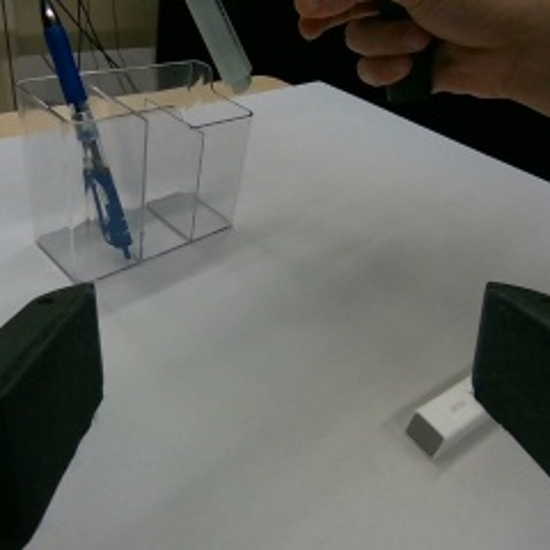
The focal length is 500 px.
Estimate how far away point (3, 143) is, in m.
0.413
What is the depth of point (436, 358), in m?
0.293
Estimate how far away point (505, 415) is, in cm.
8.9
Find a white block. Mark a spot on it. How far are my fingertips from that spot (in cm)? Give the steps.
Where the fingertips would meet: pixel (291, 308), depth ≈ 11.4 cm
White block: pixel (452, 415), depth ≈ 23.4 cm
Ahead = object depth - fingertip depth = 23.4 - 11.4 = 12.0 cm
Right of the fingertips ≈ 8.6 cm
Down from the fingertips ≈ 5.9 cm
Distance = √(ahead² + right² + down²) = √(12.0² + 8.6² + 5.9²) = 15.9 cm
